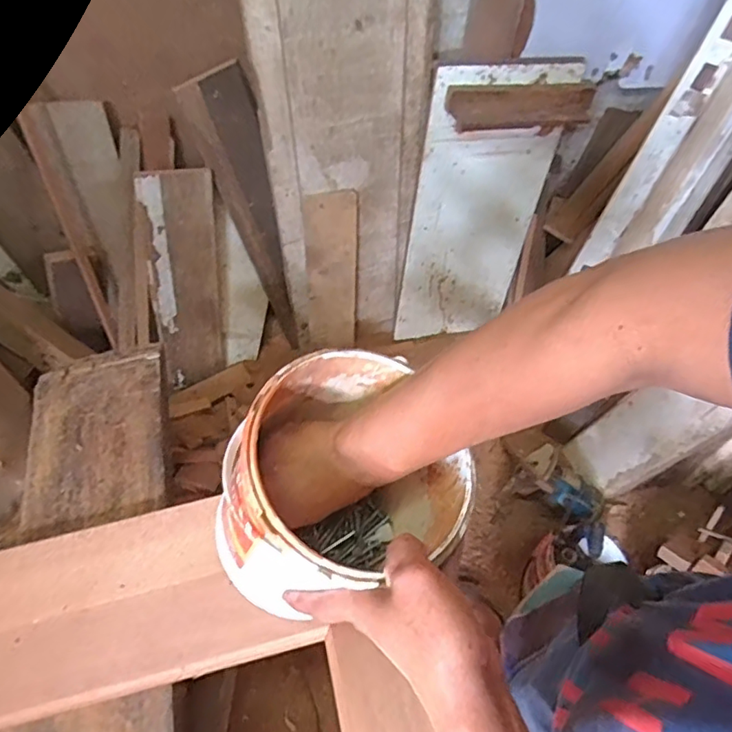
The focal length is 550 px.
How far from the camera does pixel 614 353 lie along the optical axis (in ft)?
0.96

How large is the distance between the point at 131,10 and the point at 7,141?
40.2 centimetres

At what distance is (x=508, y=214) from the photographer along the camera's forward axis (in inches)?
64.08

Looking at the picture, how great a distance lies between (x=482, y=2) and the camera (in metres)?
1.31

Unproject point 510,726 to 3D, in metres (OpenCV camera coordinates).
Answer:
(0.082, 0.204, 0.312)

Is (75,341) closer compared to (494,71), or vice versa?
(494,71)

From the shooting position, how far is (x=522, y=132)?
1413 mm

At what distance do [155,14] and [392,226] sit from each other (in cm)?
75.2

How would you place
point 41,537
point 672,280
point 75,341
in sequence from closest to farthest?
point 672,280
point 41,537
point 75,341

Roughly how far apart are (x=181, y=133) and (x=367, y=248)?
56.8 centimetres

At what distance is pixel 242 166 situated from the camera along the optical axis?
139.8 cm

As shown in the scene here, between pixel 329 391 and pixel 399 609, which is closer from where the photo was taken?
pixel 399 609

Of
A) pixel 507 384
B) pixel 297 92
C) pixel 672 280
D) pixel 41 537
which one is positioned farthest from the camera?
pixel 297 92

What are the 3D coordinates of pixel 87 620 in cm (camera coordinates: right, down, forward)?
(-33.5, 30.6, 66.3)

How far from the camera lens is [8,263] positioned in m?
1.46

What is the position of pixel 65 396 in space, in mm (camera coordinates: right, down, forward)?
(-478, 49, 875)

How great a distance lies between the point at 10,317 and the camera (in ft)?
4.41

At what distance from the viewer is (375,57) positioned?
3.936ft

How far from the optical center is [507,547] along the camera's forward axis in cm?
146.5

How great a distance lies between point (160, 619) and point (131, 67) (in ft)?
4.07

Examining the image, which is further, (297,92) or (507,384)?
(297,92)

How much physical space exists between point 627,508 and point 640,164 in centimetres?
92.3

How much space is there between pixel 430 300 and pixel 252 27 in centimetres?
96.0
